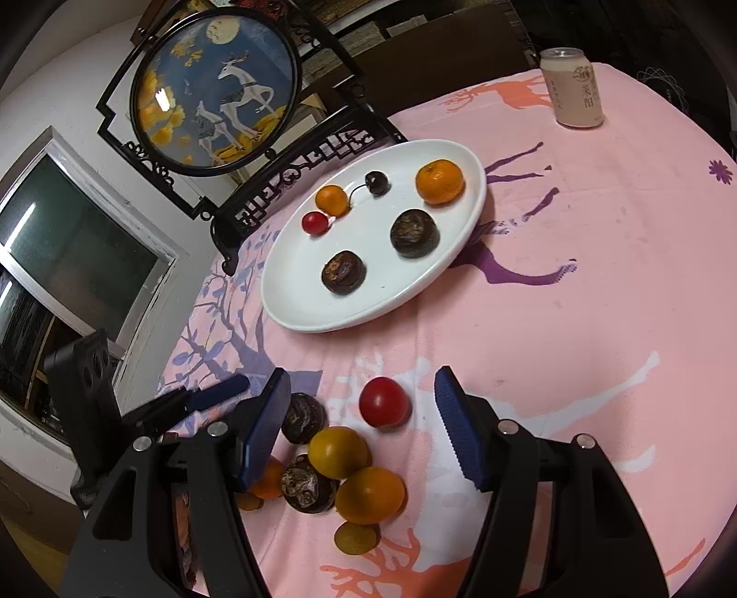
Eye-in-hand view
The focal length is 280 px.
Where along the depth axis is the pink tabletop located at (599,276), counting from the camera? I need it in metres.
0.135 m

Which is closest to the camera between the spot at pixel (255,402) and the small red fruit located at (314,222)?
the spot at pixel (255,402)

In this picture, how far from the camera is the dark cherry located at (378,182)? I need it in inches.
12.0 in

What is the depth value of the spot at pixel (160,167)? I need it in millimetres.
375 mm

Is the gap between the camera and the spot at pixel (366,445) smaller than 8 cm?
nope

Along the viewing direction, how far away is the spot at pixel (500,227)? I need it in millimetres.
203 mm

